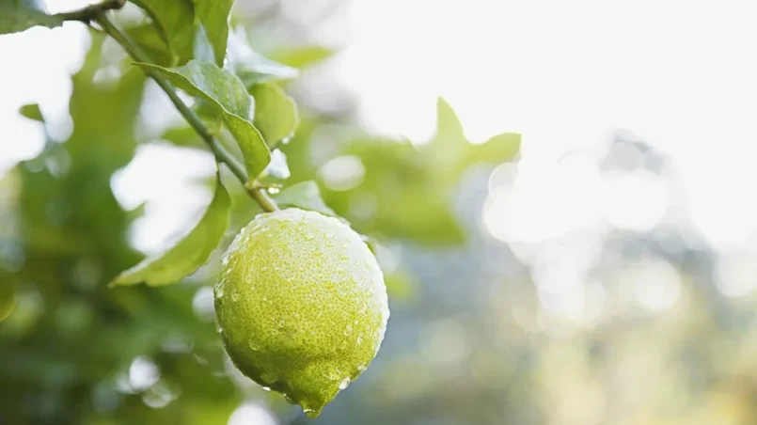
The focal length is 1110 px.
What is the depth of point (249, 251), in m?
0.377
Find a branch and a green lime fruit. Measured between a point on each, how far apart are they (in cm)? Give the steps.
Branch: pixel (189, 117), depth ≈ 40.2 cm
Green lime fruit: pixel (300, 306), depth ≈ 36.5 cm
Difference across the image ≈ 7.8 cm
Depth difference = 40.2 - 36.5 = 3.7 cm
Total distance = √(difference across the image² + depth difference²) = √(7.8² + 3.7²) = 8.6 cm
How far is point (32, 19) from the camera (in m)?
0.392
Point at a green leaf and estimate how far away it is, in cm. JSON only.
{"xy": [224, 105], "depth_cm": 37.1}
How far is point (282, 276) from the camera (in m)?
0.368
